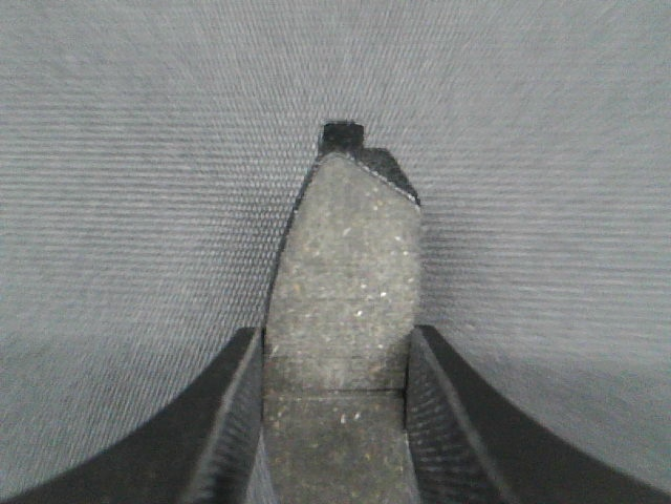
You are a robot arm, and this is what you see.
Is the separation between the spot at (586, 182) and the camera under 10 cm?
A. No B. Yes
A
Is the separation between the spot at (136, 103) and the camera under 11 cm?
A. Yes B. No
B
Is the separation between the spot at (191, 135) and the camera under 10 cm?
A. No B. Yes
A
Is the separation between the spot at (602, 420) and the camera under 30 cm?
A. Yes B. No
A
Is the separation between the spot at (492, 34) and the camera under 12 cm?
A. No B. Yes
A
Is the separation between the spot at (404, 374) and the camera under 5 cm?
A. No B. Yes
A
